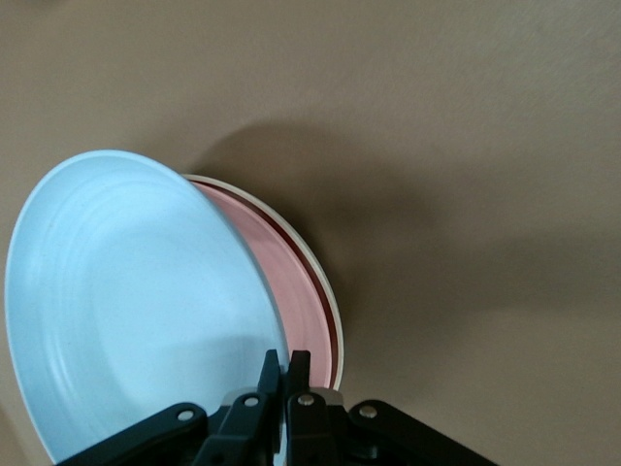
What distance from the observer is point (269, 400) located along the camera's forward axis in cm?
11.9

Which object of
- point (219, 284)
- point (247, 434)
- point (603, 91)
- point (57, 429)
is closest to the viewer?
point (247, 434)

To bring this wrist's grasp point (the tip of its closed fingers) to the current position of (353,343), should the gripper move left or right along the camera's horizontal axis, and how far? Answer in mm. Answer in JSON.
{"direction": "right", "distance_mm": 35}

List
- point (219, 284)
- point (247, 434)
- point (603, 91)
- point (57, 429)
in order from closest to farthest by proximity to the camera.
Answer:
point (247, 434)
point (603, 91)
point (219, 284)
point (57, 429)

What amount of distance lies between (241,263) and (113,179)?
76 millimetres

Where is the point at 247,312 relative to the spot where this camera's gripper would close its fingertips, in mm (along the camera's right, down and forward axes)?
(-22, -21, 24)

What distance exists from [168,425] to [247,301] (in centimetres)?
8.6

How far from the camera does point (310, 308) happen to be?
0.208 metres

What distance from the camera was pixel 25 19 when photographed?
27.5 cm

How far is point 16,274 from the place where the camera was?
0.212 m

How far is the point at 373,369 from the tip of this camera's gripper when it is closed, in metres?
0.084

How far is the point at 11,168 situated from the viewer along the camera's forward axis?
33.1cm

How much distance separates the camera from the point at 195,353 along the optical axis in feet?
0.687

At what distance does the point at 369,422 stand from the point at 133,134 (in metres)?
0.243

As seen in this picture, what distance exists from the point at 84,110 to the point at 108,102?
1.03 inches

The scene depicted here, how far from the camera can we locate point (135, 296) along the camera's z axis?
0.218 metres

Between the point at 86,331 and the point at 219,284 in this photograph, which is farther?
the point at 86,331

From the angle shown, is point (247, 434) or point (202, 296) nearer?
point (247, 434)

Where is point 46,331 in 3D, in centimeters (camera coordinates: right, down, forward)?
(-16.1, 5.9, 22.5)

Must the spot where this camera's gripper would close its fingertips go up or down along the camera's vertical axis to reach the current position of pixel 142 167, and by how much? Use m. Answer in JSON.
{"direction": "up", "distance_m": 0.091}

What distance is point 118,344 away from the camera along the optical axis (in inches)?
9.01

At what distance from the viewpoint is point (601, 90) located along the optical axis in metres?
0.149

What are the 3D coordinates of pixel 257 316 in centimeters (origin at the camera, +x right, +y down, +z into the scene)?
(-2.7, 4.1, 18.5)

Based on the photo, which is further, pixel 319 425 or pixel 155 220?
pixel 155 220

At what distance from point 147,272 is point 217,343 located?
5.7cm

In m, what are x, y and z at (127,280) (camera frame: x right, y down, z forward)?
(-0.107, 0.026, 0.216)

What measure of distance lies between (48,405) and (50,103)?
218mm
